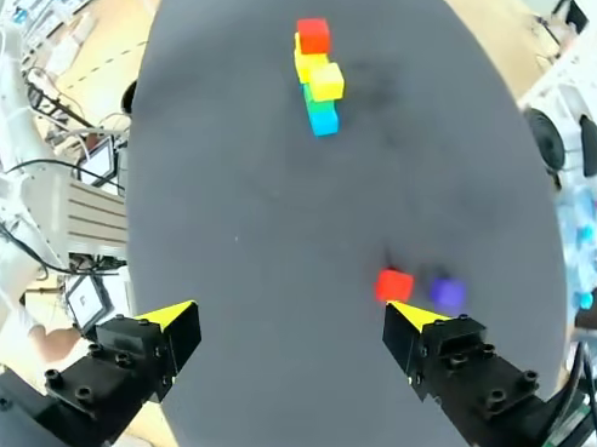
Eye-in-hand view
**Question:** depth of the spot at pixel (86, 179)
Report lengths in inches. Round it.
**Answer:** Its depth is about 31 inches.

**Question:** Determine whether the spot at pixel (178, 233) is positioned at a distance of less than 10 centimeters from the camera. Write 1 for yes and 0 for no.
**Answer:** 0

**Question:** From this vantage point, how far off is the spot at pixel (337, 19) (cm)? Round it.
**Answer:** Looks like 34 centimeters.

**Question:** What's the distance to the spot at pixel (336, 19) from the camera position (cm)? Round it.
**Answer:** It's roughly 34 centimeters from the lens.

